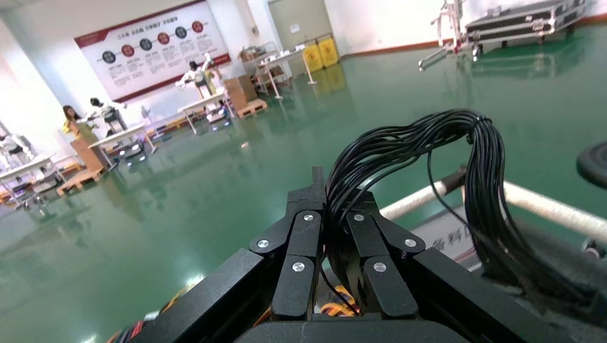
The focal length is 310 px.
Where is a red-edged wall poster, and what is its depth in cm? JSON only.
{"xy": [154, 46], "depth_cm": 919.6}
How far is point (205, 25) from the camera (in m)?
9.77
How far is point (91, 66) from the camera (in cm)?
853.5
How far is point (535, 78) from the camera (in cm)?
460.3
